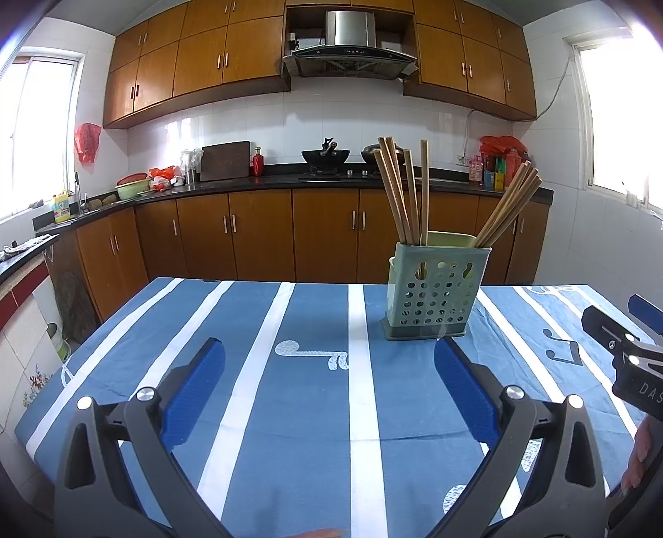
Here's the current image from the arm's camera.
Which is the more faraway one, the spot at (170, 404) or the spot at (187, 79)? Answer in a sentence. Comparing how far the spot at (170, 404) and the spot at (187, 79) are from the camera, the farther is the spot at (187, 79).
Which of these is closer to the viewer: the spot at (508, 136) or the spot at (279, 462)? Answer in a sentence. Of the spot at (508, 136) and the spot at (279, 462), nearest the camera position is the spot at (279, 462).
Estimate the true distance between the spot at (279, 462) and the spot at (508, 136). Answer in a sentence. distance from the spot at (279, 462) to the spot at (508, 136) is roughly 258 cm
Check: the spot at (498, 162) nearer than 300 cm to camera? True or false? True
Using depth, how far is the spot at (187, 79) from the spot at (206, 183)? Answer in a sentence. Measured point to point, the spot at (187, 79) and the spot at (206, 183) are 85 cm apart.
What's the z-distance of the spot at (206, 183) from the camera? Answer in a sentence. The distance from the camera to the spot at (206, 183) is 161 cm.
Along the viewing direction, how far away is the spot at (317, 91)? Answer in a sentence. The distance between the lens and the spot at (317, 91) is 163 cm.
